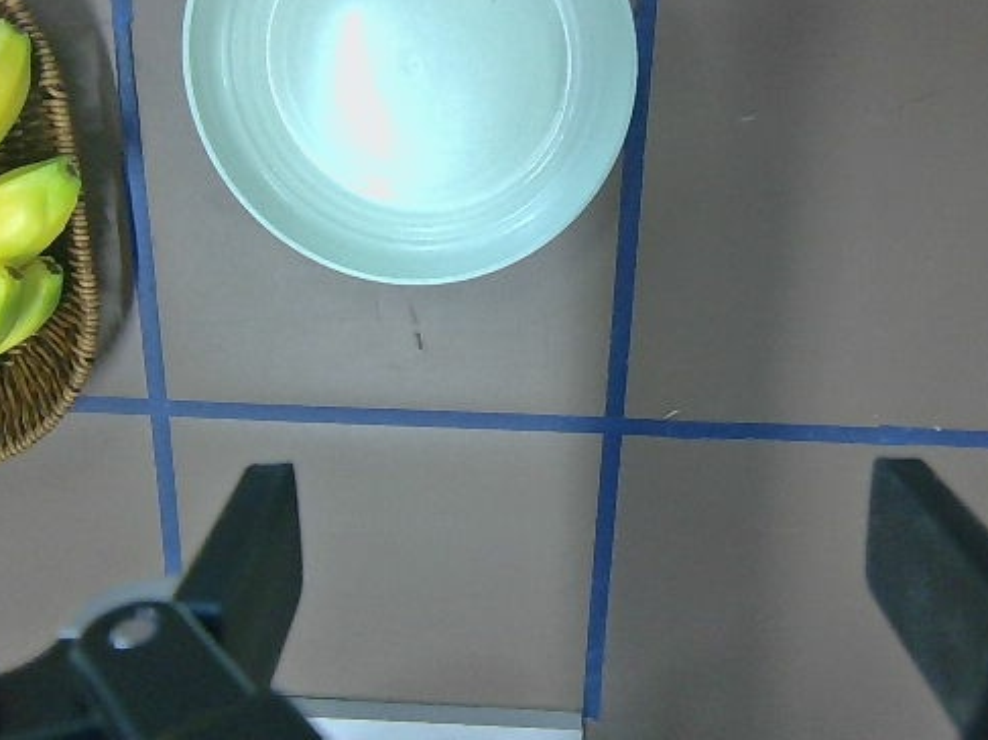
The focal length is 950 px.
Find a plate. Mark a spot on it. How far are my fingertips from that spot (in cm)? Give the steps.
Where the fingertips would meet: at (582, 480), depth ~ 15.9 cm
Plate: at (409, 49), depth ~ 42.6 cm
Forward = object depth - fingertip depth = 42.6 - 15.9 = 26.7 cm
Right of the fingertips ~ -5.8 cm
Down from the fingertips ~ -12.8 cm
Total distance = sqrt(forward**2 + right**2 + down**2) = sqrt(26.7**2 + (-5.8)**2 + (-12.8)**2) = 30.2 cm
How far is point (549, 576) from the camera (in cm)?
52.3
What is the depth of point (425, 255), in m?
0.443
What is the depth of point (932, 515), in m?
0.124
